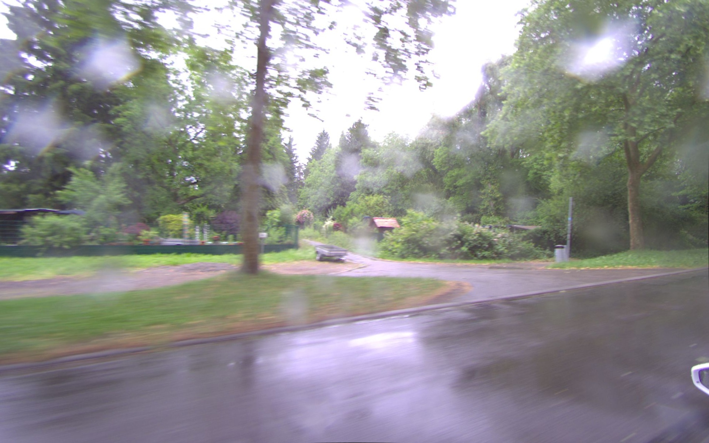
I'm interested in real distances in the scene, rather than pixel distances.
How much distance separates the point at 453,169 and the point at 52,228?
4308 cm

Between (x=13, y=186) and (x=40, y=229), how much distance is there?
9.33 metres

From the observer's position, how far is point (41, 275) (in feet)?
44.6

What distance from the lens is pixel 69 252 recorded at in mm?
19244

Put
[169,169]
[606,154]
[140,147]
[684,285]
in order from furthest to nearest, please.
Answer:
[169,169] → [140,147] → [606,154] → [684,285]

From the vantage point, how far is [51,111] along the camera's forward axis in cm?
2686

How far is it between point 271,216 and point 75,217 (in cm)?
1292

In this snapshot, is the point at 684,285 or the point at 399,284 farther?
the point at 684,285

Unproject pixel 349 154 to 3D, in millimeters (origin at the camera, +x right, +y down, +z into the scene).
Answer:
(-1615, -13256, 72349)

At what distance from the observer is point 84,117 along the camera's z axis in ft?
89.5

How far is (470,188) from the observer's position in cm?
5217

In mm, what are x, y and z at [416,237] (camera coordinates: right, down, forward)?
(3815, 803, 23265)

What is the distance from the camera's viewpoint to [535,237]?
87.9 ft

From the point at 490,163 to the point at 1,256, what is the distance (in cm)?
4537

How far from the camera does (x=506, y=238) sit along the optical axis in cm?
2404

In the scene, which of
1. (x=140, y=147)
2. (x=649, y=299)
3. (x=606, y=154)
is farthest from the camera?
(x=140, y=147)

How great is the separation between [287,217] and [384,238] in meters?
8.70

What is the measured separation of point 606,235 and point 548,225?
21.2ft

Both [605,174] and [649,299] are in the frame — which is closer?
[649,299]

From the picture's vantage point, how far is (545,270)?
11400 millimetres

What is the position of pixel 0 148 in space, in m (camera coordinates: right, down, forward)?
(-24.03, -4.92, 24.50)

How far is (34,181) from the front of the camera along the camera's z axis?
2564 cm

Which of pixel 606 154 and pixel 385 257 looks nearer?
pixel 385 257
